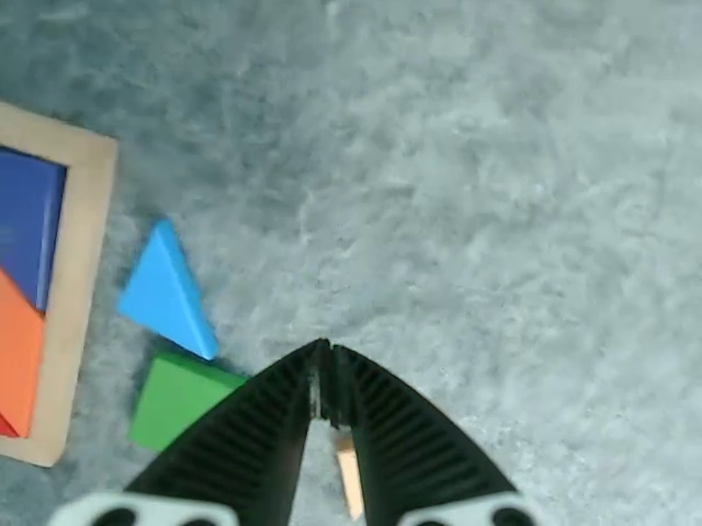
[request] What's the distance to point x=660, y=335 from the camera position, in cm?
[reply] Maybe 17.1 centimeters.
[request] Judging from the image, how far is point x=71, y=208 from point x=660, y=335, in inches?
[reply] It comes to 7.7 inches.
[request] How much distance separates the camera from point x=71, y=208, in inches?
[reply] I'd say 5.9 inches.
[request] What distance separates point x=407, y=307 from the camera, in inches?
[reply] About 6.6 inches from the camera.
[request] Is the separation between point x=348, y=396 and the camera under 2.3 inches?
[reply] No
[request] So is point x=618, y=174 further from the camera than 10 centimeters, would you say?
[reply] Yes
